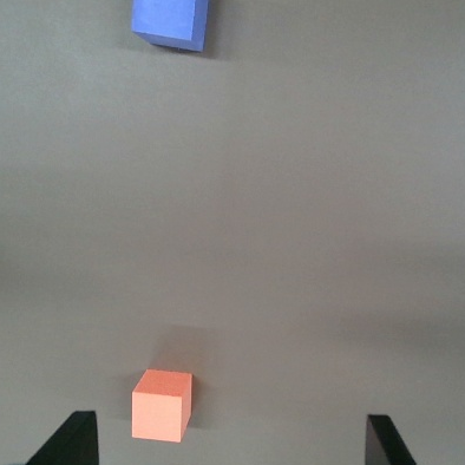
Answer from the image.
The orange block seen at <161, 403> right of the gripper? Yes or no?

no

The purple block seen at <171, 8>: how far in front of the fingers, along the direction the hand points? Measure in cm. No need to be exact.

~30 cm

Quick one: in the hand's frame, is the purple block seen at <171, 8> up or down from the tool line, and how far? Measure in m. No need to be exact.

0.26 m up

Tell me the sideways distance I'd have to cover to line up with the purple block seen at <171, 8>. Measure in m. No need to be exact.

0.08 m to the left

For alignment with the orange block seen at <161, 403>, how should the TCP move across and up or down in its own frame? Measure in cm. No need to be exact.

11 cm to the left / 16 cm down

